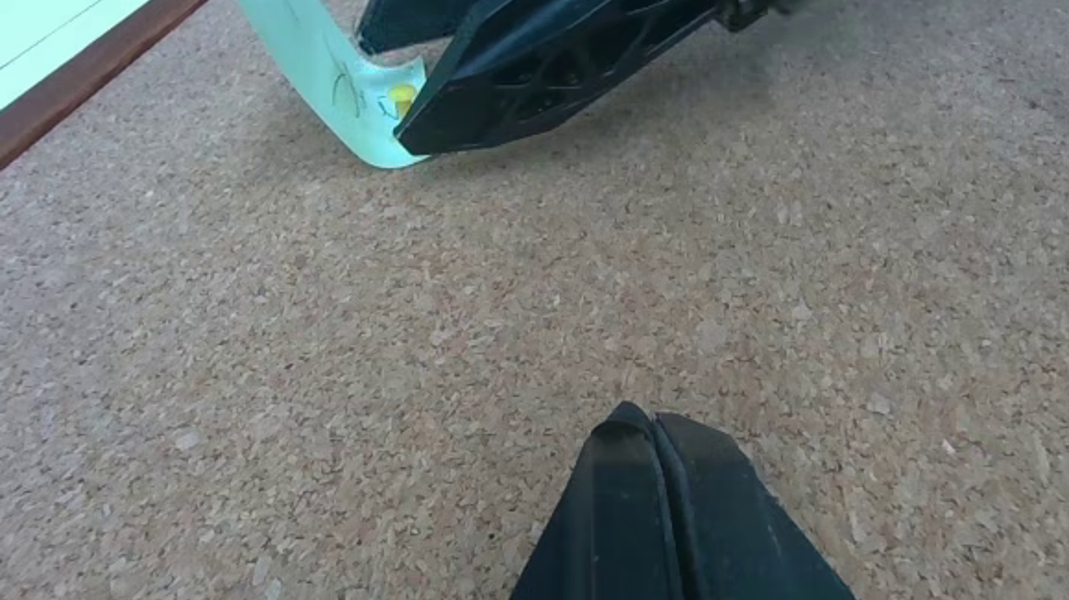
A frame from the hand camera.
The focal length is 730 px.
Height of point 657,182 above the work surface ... 0.000 metres.
